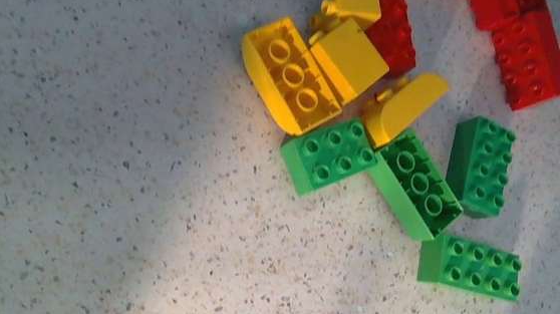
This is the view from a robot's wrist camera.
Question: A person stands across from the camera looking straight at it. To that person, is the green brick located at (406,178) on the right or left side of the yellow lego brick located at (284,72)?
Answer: left

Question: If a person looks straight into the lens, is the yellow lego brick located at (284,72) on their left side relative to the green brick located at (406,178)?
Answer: no

